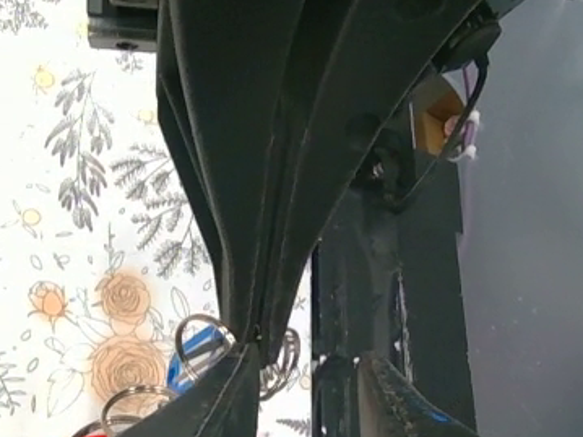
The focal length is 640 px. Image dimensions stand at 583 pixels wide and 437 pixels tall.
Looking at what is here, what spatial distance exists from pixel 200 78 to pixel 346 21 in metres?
0.028

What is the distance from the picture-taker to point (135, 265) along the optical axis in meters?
0.358

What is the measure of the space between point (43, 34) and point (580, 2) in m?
0.593

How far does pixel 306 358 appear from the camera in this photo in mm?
380

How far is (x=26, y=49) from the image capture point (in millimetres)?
386

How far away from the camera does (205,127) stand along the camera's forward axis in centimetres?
12.7

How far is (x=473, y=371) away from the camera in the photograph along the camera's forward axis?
43.5cm

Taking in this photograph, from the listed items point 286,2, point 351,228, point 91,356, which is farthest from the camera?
point 351,228

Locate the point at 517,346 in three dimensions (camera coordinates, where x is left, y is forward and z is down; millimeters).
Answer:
(-170, 465, 96)

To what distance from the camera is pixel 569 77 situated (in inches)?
25.76

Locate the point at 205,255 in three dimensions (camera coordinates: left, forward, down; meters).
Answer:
(0.051, 0.379, 0.023)

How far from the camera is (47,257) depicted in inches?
13.30

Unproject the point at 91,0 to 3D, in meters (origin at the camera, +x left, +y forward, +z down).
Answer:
(0.053, 0.177, -0.057)

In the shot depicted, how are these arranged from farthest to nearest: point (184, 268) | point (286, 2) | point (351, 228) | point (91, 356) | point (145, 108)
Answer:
point (351, 228)
point (145, 108)
point (184, 268)
point (91, 356)
point (286, 2)

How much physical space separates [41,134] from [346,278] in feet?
0.668

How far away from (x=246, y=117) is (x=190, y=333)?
246 millimetres

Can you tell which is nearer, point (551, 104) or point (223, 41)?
point (223, 41)

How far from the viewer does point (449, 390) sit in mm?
417

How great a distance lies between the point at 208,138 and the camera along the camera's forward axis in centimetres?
12.9

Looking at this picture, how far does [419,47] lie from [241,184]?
0.046 meters

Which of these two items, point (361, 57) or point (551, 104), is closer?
point (361, 57)

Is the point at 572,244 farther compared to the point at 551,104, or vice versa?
the point at 551,104

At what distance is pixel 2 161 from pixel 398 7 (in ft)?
0.978
